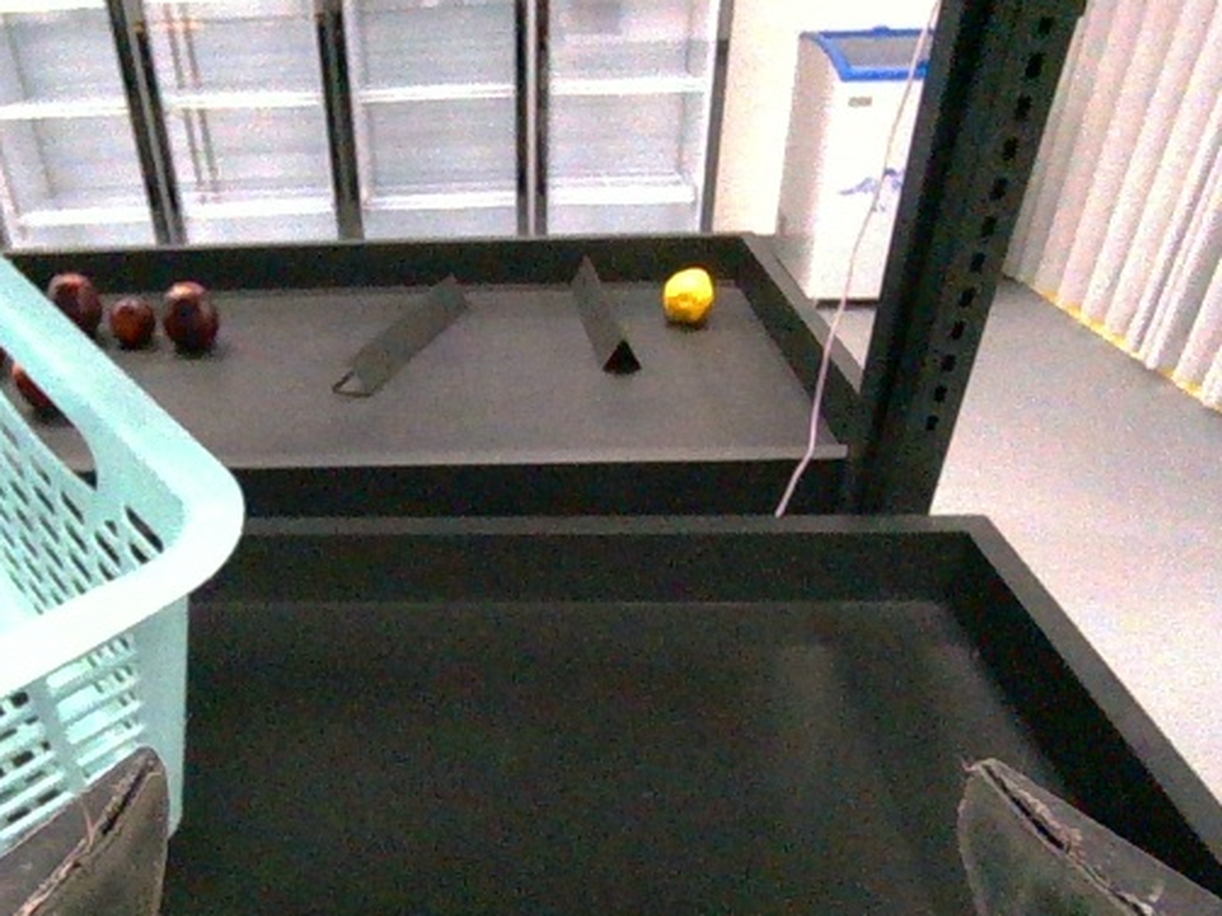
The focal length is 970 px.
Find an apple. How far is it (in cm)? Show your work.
Position in the image: (188, 309)
Edge pixels: (190, 283), (190, 353)
Size in the image = 353 − 283 = 70 px
Real size ≈ 8.7 cm
Distance from the camera = focal length × real size ÷ size in the image = 970 × 8.7 ÷ 70 = 120.6 cm
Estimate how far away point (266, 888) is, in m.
0.564
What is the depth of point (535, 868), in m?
0.578
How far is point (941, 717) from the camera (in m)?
0.687
